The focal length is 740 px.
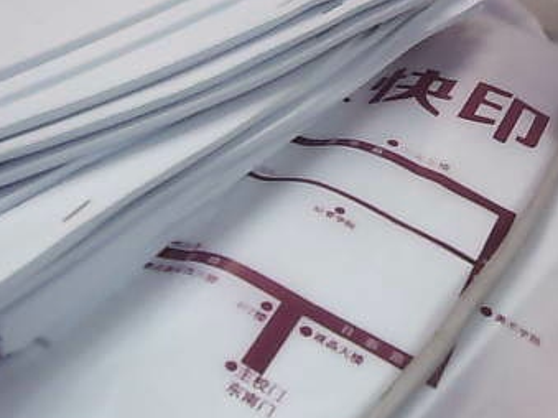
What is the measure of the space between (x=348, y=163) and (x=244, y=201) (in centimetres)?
4.8

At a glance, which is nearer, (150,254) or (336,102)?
(150,254)

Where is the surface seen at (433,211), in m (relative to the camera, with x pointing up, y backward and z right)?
(-0.001, -0.273, 0.055)

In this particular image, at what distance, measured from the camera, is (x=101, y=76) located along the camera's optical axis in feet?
0.71

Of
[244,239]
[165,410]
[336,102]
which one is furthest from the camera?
[336,102]

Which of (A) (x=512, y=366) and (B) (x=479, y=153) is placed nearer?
(A) (x=512, y=366)

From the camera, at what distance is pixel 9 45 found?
8.87 inches

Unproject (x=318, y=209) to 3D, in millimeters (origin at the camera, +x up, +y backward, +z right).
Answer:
(0, -263, 14)

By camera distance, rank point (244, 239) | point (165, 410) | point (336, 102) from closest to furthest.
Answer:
point (165, 410), point (244, 239), point (336, 102)

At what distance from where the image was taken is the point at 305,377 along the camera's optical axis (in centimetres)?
20.6

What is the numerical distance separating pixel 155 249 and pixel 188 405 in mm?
57

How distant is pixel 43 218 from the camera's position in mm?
191

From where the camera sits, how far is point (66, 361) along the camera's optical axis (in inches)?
7.84

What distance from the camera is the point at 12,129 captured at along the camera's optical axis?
195mm

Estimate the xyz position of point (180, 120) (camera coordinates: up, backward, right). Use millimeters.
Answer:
(27, -231, -30)

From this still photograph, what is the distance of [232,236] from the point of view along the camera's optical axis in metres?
0.24

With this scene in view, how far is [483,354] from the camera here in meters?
0.23

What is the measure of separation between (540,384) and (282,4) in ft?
0.49

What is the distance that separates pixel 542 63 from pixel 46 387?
0.28m

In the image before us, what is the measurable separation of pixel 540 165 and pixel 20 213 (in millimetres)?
204

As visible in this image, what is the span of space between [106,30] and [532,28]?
0.24m

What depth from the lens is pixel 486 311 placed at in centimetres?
24.7

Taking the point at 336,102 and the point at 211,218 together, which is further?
the point at 336,102
